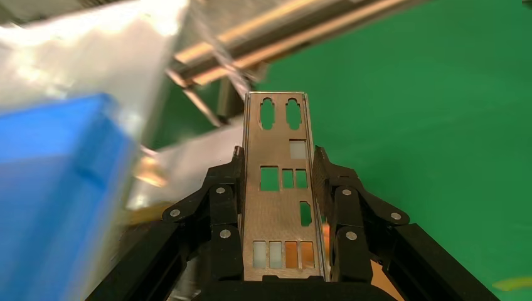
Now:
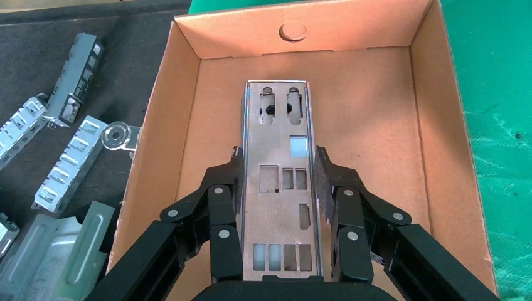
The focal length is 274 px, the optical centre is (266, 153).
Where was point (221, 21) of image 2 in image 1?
hidden
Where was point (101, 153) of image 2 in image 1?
out of view
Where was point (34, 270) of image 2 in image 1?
out of view
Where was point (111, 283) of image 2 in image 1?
on the gripper
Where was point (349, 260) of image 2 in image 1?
on the gripper
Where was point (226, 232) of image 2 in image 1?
on the gripper
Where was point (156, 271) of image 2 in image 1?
on the gripper
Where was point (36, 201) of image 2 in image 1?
out of view
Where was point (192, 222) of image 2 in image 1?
on the gripper
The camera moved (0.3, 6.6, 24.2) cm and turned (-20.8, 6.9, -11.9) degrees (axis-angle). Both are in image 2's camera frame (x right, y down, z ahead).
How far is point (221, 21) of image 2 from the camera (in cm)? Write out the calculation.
Same point in image 1: hidden, so can't triangulate
Estimated depth: about 20.2 cm
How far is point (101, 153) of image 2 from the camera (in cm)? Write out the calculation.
Same point in image 1: out of view, so can't triangulate
Estimated depth: about 32.5 cm
